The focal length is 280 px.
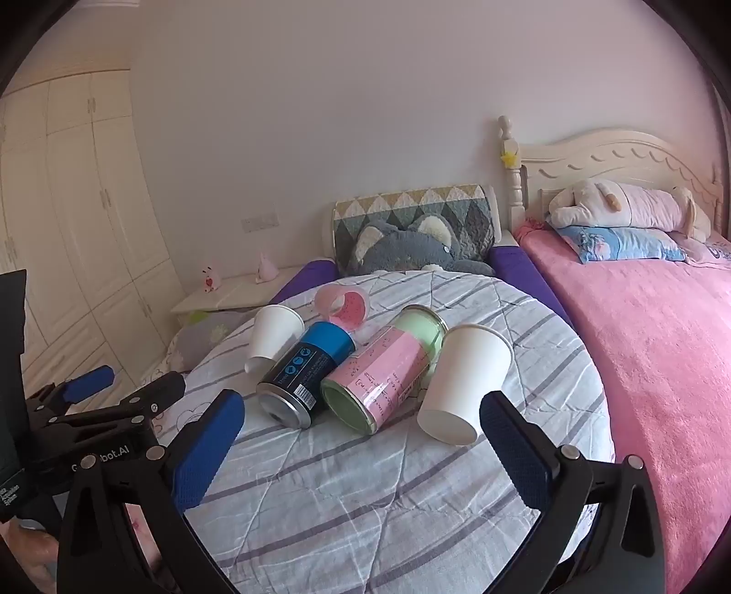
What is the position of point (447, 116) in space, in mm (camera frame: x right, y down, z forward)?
(375, -851, 963)

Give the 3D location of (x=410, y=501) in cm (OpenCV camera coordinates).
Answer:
(3.8, 14.0, 17.5)

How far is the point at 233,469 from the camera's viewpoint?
0.225 meters

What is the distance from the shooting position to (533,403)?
0.220 metres

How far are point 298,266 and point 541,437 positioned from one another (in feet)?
5.097

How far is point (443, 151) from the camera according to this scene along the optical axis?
1055mm

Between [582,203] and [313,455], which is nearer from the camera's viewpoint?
[313,455]

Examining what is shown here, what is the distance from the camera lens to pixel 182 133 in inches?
49.14

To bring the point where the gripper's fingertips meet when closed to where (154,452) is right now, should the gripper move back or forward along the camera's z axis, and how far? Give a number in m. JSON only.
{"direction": "back", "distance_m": 0.069}

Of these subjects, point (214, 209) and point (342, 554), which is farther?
point (214, 209)

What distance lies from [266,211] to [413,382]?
56.63 inches

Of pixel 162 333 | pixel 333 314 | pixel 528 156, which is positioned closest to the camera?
pixel 333 314

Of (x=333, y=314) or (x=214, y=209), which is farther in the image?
(x=214, y=209)

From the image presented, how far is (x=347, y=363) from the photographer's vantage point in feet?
0.807

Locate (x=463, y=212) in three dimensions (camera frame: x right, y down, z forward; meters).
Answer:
(0.404, -0.395, 1.007)

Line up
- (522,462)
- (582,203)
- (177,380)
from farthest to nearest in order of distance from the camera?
(582,203) → (177,380) → (522,462)

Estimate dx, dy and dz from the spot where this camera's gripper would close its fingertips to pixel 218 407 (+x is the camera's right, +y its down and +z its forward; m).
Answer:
(-0.053, -0.002, -0.039)

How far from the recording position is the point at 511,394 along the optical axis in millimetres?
239

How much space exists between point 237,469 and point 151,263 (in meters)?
2.039

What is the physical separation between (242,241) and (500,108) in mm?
1549

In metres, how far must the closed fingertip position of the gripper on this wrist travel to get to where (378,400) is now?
0.104

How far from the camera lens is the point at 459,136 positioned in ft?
3.274

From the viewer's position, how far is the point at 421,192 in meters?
1.109

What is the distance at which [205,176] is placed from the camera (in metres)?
1.383

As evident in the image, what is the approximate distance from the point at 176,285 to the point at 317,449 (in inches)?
84.56

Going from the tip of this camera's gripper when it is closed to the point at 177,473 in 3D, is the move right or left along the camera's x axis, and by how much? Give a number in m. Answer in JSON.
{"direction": "left", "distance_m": 0.051}

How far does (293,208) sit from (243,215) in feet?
1.112
